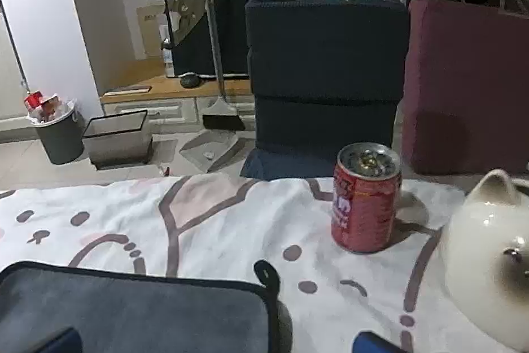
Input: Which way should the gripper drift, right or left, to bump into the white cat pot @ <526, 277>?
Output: right
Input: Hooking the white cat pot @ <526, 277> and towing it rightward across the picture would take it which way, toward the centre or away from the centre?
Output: away from the centre
